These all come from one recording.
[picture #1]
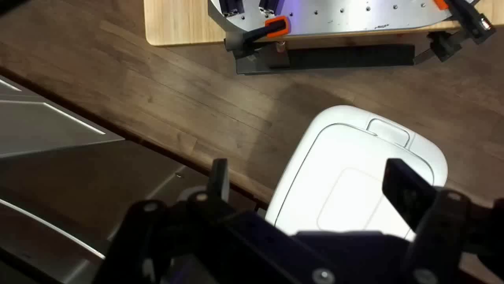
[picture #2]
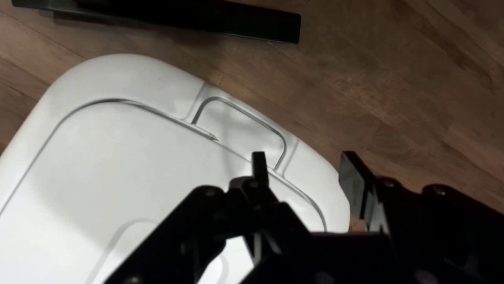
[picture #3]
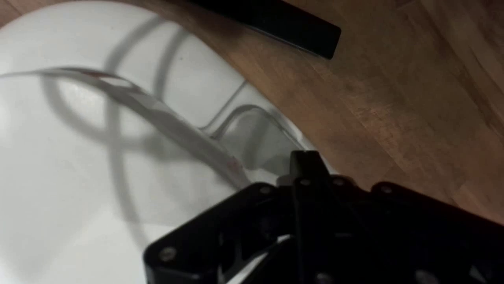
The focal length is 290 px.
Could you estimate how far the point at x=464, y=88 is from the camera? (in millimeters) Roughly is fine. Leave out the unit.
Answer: 813
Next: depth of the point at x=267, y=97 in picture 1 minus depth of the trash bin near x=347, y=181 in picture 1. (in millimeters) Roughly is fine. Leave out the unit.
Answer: 587
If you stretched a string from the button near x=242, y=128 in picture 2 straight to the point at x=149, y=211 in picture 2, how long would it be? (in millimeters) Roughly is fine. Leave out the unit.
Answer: 110
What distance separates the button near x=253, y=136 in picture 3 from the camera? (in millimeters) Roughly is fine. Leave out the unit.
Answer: 166
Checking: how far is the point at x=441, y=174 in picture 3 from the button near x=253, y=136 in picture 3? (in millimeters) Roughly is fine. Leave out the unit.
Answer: 868
